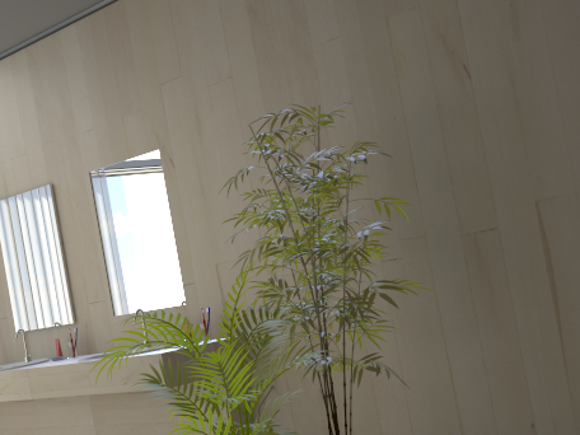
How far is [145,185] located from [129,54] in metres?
0.73

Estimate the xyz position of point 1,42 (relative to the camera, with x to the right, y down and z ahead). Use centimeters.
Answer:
(-177, -108, 682)

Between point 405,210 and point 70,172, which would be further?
point 70,172

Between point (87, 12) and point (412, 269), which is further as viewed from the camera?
point (87, 12)

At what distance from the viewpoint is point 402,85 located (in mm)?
5018

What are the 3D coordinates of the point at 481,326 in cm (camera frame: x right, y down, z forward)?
(80, 46, 485)

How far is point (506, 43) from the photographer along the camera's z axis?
4.66 metres

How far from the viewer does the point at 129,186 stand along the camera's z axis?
20.9ft

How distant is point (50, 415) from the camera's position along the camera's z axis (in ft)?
22.5

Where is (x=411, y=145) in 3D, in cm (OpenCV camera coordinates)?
(52, -31, 501)

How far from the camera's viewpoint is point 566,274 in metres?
4.56

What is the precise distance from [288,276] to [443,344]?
93 centimetres

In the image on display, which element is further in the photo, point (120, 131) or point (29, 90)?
point (29, 90)

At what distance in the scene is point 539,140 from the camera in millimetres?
4594

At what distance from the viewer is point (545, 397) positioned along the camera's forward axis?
467 centimetres

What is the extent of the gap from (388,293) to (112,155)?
206 cm

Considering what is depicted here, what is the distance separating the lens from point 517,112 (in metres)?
4.65

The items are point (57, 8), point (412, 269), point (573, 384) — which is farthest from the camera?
point (57, 8)

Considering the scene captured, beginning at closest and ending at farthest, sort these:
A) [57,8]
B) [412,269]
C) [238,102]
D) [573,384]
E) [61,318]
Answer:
[573,384] → [412,269] → [238,102] → [57,8] → [61,318]

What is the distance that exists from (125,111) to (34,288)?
1.45 m

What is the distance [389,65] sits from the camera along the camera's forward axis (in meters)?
5.05

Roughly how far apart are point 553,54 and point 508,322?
1100mm

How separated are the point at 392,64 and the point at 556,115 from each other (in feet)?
2.70
